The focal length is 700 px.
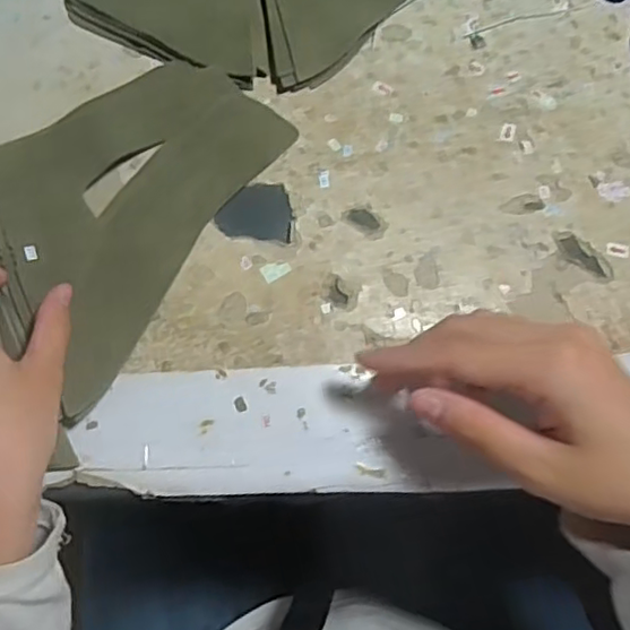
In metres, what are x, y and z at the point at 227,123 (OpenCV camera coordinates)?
(-0.049, -0.106, 0.377)

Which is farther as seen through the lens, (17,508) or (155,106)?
(155,106)

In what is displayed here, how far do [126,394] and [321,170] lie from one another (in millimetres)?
160

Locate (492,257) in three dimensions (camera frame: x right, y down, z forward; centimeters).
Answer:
(9.1, -3.1, 37.9)

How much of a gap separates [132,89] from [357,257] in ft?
0.51

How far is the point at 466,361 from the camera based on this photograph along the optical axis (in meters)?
0.29

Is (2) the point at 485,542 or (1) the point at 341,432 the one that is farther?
(2) the point at 485,542

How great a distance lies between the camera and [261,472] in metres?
0.34

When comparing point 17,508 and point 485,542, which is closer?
point 17,508

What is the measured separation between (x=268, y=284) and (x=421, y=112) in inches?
5.30

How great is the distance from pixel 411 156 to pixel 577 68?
4.50 inches

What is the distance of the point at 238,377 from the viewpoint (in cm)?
35.1

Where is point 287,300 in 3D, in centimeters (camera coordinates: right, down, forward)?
(-1.5, -0.8, 36.2)

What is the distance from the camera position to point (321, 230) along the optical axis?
374 mm

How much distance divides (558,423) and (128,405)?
194mm

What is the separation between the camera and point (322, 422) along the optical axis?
0.35m

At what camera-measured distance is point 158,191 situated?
36.7 centimetres

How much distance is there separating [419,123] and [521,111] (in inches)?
2.34

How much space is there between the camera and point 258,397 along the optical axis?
1.142 ft

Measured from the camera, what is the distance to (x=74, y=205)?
0.36 m

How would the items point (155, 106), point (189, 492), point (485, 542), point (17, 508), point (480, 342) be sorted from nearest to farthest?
point (17, 508)
point (480, 342)
point (189, 492)
point (155, 106)
point (485, 542)

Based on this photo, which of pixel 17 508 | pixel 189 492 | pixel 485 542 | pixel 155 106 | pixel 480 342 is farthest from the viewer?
pixel 485 542

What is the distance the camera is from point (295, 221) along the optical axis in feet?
1.23
